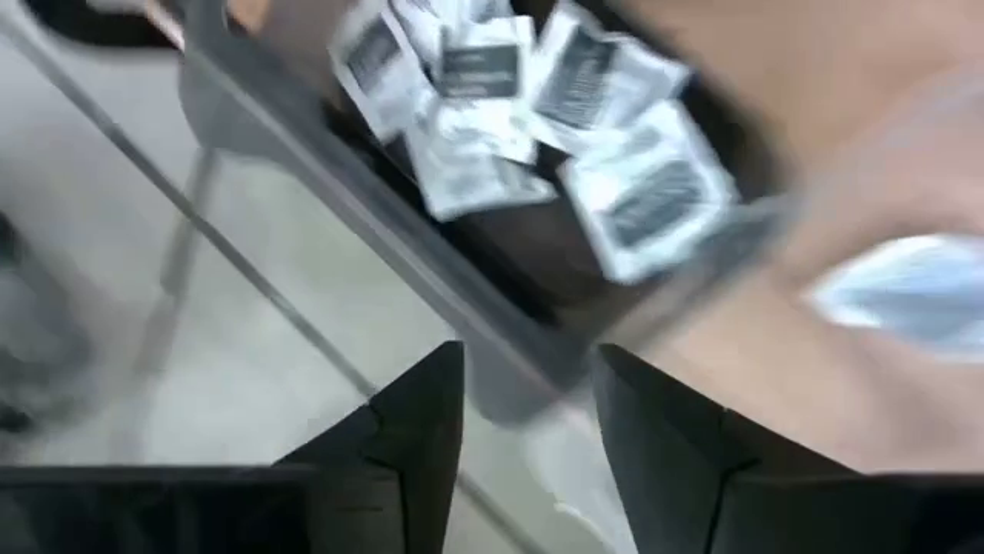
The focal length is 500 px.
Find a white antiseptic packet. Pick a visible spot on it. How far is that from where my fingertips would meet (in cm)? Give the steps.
Where the fingertips would meet: pixel (542, 369), depth ≈ 11.0 cm
White antiseptic packet: pixel (651, 190), depth ≈ 20.3 cm
Ahead = object depth − fingertip depth = 20.3 − 11.0 = 9.3 cm
Right of the fingertips ≈ 5.3 cm
Down from the fingertips ≈ -5.7 cm
Straight-line distance = √(ahead² + right² + down²) = √(9.3² + 5.3² + (-5.7)²) = 12.1 cm
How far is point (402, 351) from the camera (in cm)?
150.7
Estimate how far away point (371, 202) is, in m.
0.239
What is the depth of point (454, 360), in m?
0.092
